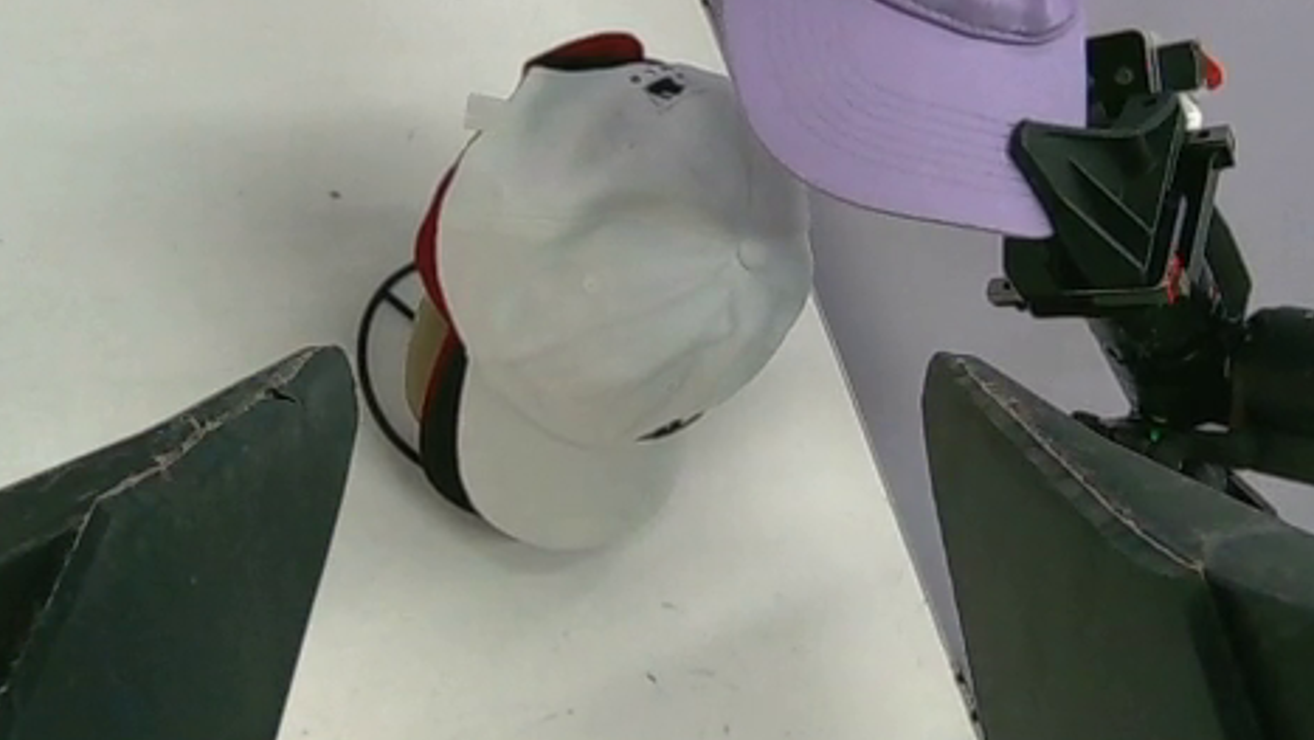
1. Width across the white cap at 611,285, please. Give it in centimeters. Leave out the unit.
17.3
